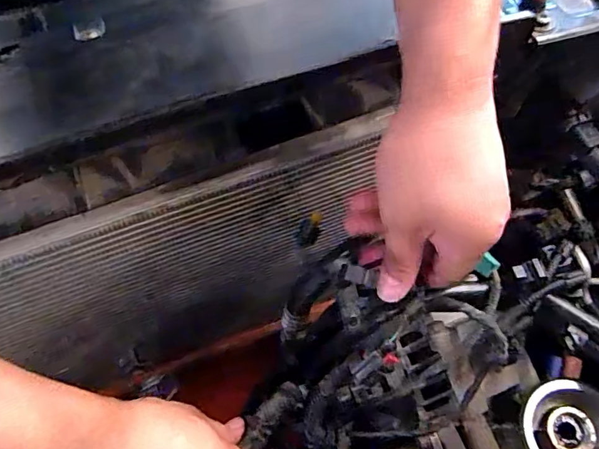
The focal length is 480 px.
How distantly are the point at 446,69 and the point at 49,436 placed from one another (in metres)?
0.310

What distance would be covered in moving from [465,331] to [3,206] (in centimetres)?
37.0

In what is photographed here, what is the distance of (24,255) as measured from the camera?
0.376 metres

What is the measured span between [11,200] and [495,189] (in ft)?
1.149

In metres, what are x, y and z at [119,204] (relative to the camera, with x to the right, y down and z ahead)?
(-0.145, -0.016, 0.387)

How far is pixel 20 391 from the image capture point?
28.0 cm

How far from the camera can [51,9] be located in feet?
1.499

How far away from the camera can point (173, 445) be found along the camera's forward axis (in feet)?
1.070

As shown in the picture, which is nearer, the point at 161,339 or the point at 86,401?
the point at 86,401

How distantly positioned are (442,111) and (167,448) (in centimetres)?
28.0

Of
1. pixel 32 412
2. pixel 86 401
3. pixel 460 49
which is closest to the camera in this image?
pixel 460 49

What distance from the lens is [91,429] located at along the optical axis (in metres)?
0.301

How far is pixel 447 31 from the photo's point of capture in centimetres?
25.4

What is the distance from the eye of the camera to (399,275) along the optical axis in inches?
12.40

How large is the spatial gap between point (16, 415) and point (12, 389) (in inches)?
0.58

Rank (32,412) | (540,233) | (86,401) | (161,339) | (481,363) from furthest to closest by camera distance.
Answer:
(161,339)
(540,233)
(481,363)
(86,401)
(32,412)

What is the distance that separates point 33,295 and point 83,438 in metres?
0.183

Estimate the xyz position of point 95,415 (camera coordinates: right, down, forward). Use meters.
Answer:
(-0.131, 0.123, 0.309)

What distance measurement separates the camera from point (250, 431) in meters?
0.418

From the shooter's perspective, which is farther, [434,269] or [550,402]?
[550,402]

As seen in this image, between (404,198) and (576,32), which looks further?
(576,32)

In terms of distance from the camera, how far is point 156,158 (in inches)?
14.84

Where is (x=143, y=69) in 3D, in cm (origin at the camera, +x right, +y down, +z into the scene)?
(-11.5, -11.5, 35.6)
